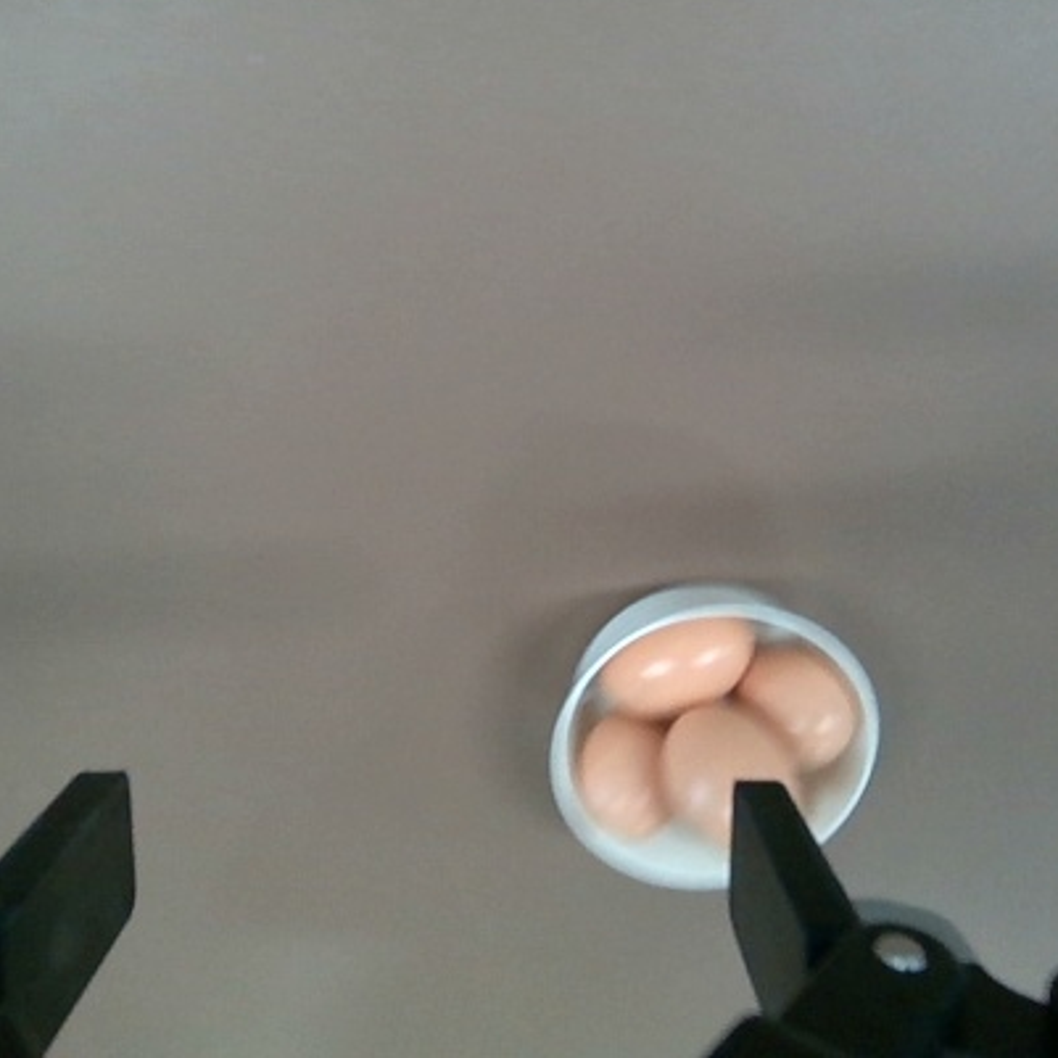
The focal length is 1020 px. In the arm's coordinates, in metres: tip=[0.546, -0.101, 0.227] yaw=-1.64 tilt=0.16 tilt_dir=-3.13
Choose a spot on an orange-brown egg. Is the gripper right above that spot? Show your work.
Orange-brown egg: at (687, 663)
Where the gripper would land: (464, 424)
Error right in the image ~ 0.080 m
Error up in the image ~ -0.084 m
Image right, in the arm's axes = (cos(yaw), sin(yaw)) = (cos(-1.64), sin(-1.64)) = (-0.069, -0.998)
Image up, in the arm's axes = (-sin(yaw), cos(yaw)) = (0.998, -0.069)
Move = error right * image right + error up * image up = 0.080 * (-0.069, -0.998) + (-0.084) * (0.998, -0.069) = (-0.089, -0.074) m
Target = tip + move = (0.546, -0.101) + (-0.089, -0.074) = (0.457, -0.175) m
Length of the move = sqrt((-0.089)**2 + (-0.074)**2) = 0.116 m
Lined up (within 0.02 m)? 0.116 >= 0.02, so no
